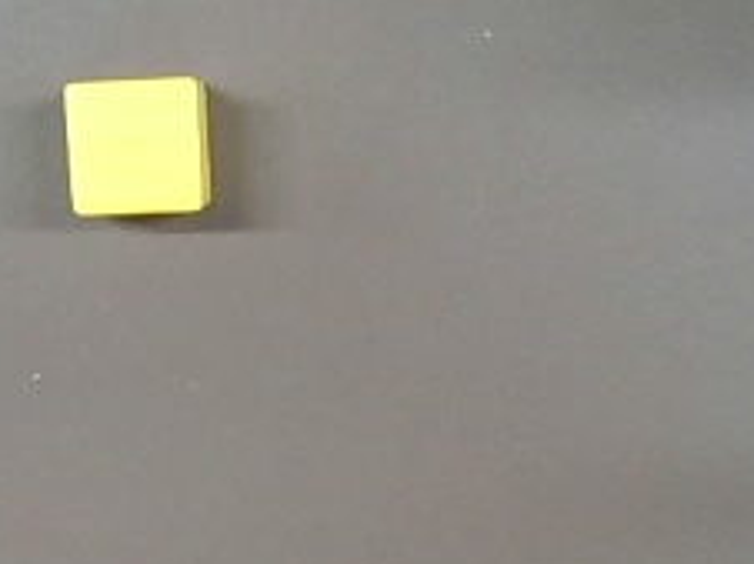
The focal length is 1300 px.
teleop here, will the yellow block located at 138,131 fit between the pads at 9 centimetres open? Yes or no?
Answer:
yes
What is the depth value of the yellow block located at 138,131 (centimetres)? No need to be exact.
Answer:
about 48 centimetres
